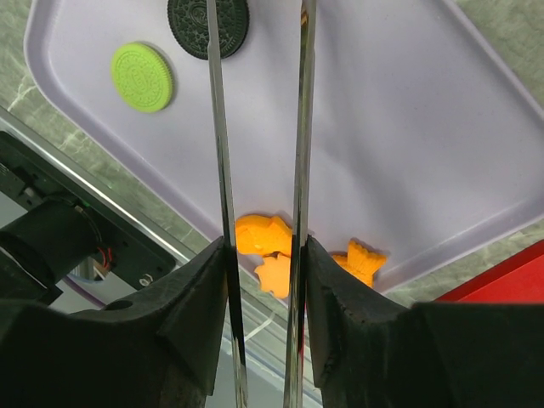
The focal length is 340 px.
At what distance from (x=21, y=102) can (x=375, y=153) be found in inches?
11.25

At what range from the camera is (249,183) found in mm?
245

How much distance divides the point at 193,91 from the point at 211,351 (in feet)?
0.554

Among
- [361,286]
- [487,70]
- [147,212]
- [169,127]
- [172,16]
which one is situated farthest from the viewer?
[147,212]

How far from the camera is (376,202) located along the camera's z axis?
22.3cm

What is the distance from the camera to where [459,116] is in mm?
181

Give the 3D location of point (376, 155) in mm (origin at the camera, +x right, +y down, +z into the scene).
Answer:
(60, -29, 206)

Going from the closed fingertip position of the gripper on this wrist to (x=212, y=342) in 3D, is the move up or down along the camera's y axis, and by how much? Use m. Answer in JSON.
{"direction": "down", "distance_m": 0.027}

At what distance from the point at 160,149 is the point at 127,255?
0.419 ft

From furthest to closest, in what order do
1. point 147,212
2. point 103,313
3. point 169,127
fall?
point 147,212 → point 169,127 → point 103,313

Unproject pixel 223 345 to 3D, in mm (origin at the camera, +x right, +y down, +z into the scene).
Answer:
(-61, 157, 365)

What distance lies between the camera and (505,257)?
0.219 metres

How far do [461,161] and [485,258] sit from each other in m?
0.077

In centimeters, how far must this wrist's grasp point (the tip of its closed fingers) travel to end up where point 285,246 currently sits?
10.4

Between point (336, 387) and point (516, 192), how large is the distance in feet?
0.591

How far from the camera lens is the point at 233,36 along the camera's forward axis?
0.183 m

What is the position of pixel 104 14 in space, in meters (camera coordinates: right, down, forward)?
(-0.110, -0.119, 0.209)

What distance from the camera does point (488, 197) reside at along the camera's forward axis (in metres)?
0.199

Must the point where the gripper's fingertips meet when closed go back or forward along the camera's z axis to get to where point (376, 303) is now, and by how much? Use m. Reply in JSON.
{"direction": "back", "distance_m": 0.074}

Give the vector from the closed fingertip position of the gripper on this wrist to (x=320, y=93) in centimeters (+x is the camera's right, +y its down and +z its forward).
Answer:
(3.0, -8.2, 4.7)

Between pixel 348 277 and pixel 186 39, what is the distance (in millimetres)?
165

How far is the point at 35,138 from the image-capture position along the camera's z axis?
291 millimetres

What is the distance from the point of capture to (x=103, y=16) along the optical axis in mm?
210

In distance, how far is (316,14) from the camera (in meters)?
0.175

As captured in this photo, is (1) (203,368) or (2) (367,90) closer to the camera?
(1) (203,368)

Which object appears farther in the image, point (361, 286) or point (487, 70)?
point (487, 70)

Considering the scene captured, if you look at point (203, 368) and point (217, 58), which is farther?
point (217, 58)
